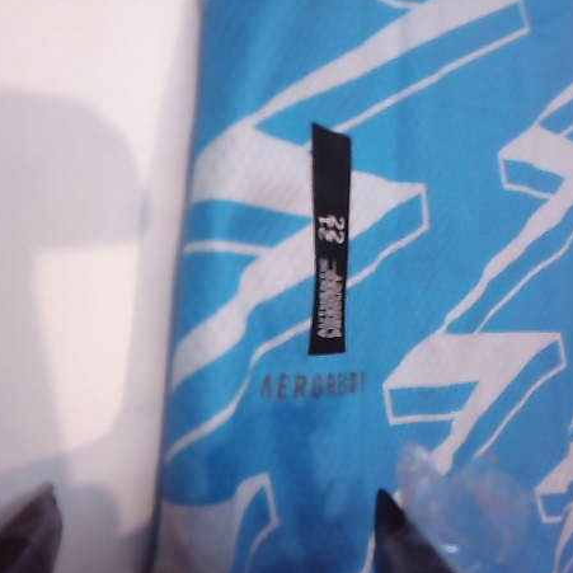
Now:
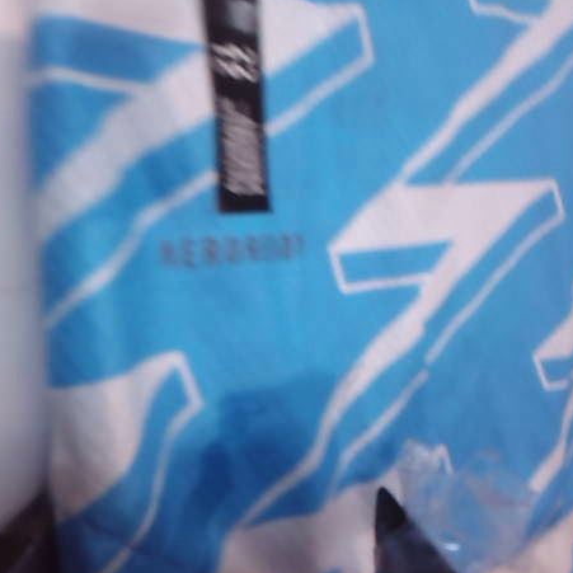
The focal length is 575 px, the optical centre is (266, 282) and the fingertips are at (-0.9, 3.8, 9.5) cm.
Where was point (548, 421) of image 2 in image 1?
[544, 552]
